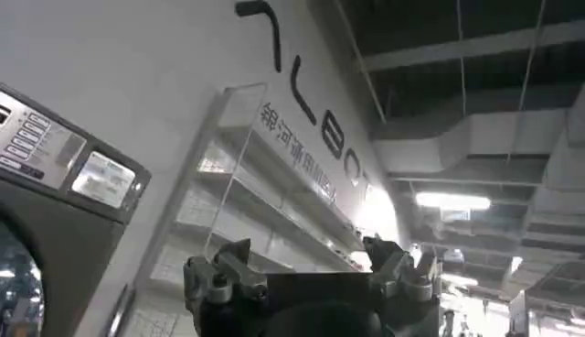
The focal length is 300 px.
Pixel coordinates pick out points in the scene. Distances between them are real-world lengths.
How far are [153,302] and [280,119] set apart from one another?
1.75m

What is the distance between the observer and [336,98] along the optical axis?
12.326ft

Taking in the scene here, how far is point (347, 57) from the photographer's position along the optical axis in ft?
12.99

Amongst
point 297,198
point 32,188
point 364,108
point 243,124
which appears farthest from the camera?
point 364,108

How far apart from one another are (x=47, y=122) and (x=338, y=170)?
3517 millimetres

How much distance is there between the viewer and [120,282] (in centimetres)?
160.0

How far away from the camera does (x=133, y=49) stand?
5.158ft

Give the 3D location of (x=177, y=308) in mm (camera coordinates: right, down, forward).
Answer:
(-690, 777, 1754)

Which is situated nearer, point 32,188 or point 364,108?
point 32,188

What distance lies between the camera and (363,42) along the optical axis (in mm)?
4140

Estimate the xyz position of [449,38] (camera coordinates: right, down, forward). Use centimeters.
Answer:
(180.4, -160.3, 353.5)

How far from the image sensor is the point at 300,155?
10.116 ft

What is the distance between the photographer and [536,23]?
3.11m

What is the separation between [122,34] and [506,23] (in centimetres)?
373.4

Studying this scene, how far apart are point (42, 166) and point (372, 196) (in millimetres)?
4951

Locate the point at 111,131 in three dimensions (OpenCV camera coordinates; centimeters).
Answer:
(-92.4, -21.6, 150.8)

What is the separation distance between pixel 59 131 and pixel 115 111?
3.615 feet

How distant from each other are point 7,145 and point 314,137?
9.636ft

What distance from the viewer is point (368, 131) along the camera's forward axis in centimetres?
485.4

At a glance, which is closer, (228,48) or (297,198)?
(228,48)

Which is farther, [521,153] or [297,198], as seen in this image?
[521,153]

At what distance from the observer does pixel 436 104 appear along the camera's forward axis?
190.34 inches

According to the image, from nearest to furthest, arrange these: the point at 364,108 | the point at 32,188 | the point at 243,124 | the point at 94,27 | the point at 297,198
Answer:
1. the point at 32,188
2. the point at 94,27
3. the point at 243,124
4. the point at 297,198
5. the point at 364,108
